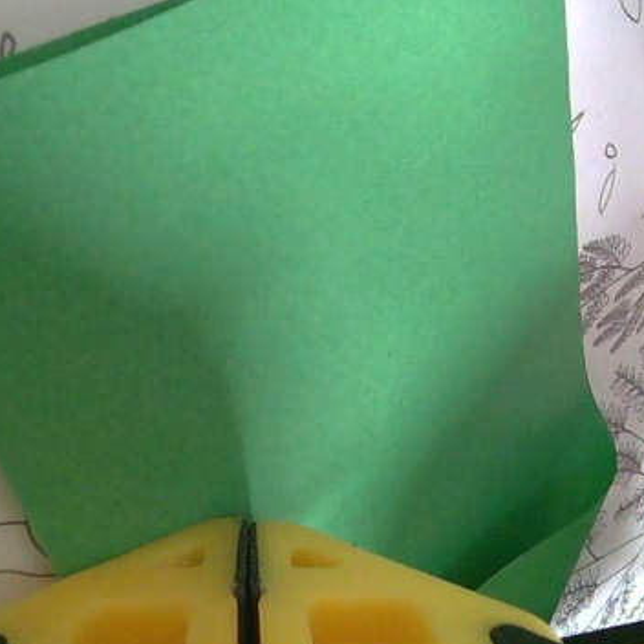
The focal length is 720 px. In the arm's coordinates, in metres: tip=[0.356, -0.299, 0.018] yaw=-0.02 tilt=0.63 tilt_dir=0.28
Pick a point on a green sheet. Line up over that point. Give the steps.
Green sheet: pixel (233, 246)
Where the gripper would land: (241, 548)
Gap right in the picture ≈ -0.002 m
Gap up in the picture ≈ 0.042 m
Picture right, in the arm's axes = (cos(yaw), sin(yaw)) = (cos(-0.02), sin(-0.02)) = (1.000, -0.020)
Picture up, in the arm's axes = (-sin(yaw), cos(yaw)) = (0.020, 1.000)
Move = gap right * picture right + gap up * picture up = -0.002 * (1.000, -0.020) + 0.042 * (0.020, 1.000) = (-0.001, 0.042) m
New position = tip + move = (0.356, -0.299) + (-0.001, 0.042) = (0.355, -0.257) m
Distance to move = sqrt((-0.001)^2 + 0.042^2) = 0.042 m
Lined up to begin with (within 0.02 m)? 0.042 >= 0.02, so no
